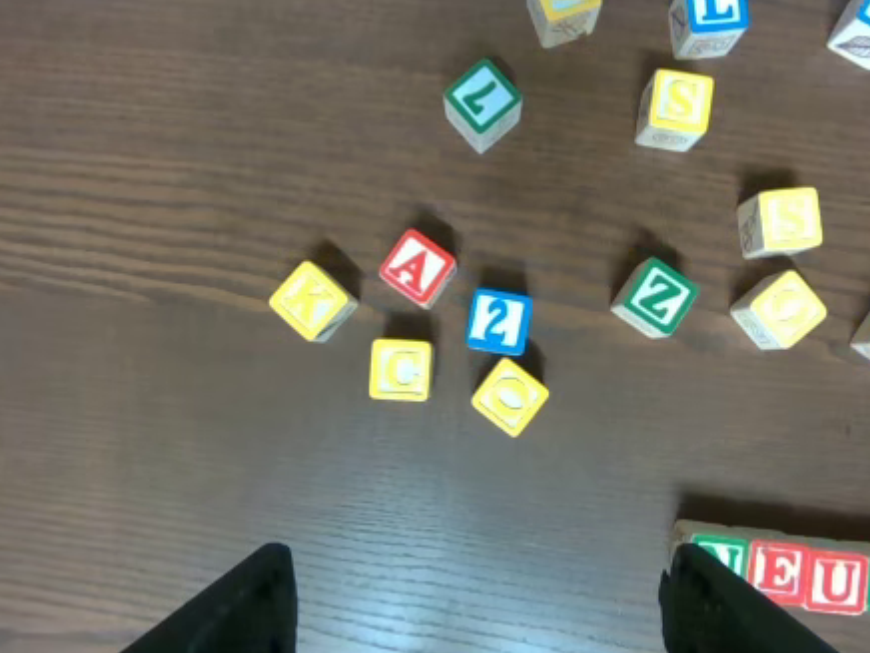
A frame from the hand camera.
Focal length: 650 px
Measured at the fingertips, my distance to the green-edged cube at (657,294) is 0.258 metres.
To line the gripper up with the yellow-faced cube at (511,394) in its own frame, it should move 0.020 metres to the right and 0.091 metres down.
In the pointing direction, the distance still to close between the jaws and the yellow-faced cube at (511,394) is 0.214 metres.
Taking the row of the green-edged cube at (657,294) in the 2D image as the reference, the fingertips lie below it.
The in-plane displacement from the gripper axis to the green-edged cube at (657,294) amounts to 0.093 metres to the right and 0.046 metres down.
